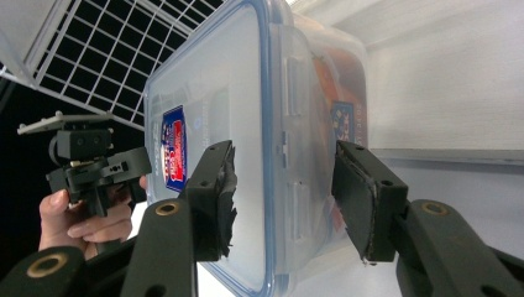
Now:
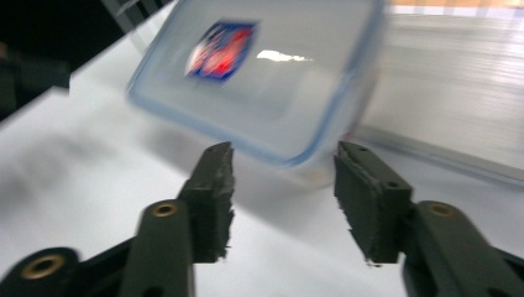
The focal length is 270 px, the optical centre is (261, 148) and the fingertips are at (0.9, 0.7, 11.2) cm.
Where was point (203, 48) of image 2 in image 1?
[164, 154]
